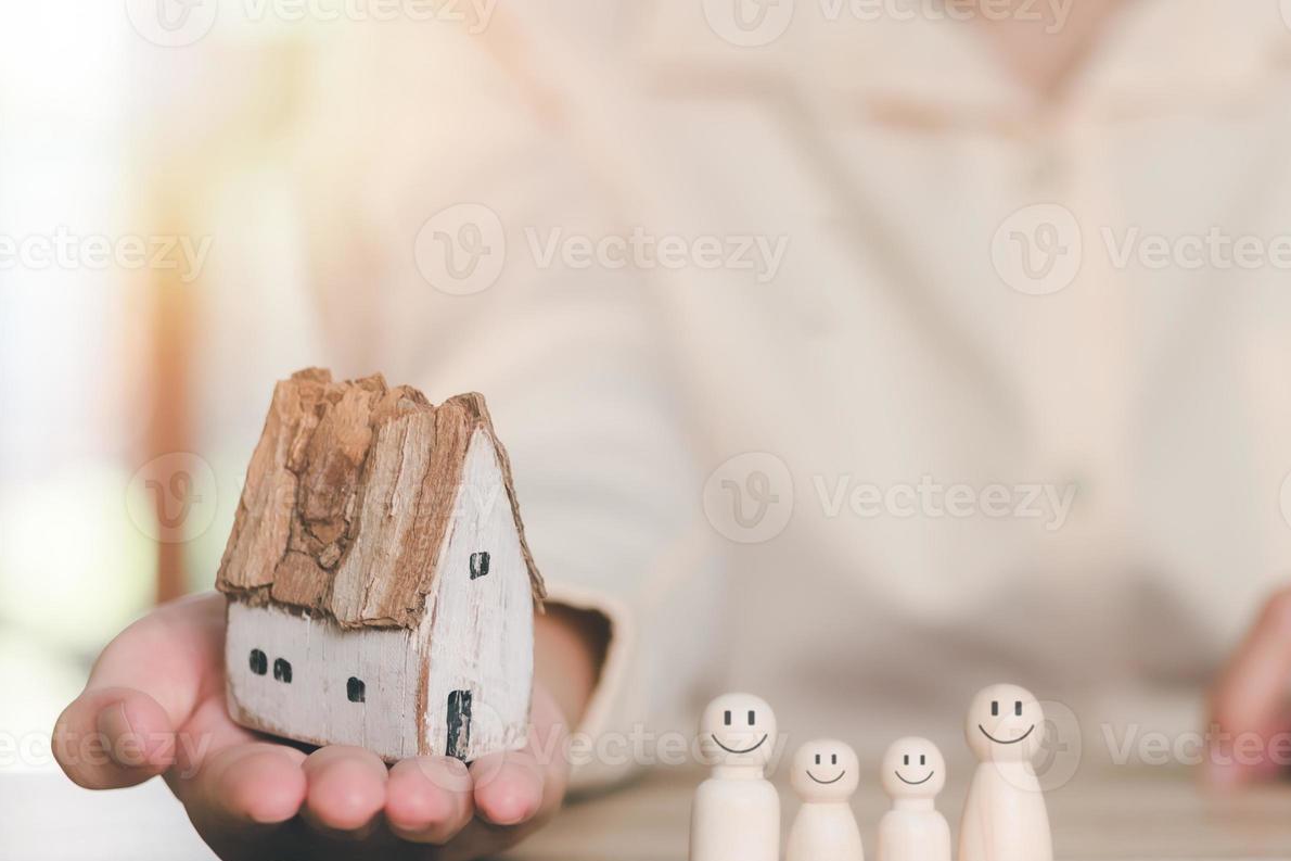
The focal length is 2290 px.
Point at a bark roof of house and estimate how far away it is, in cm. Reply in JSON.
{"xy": [356, 502], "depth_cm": 43.0}
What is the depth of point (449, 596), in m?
0.426
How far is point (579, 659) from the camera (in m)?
0.593
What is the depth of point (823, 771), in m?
0.431
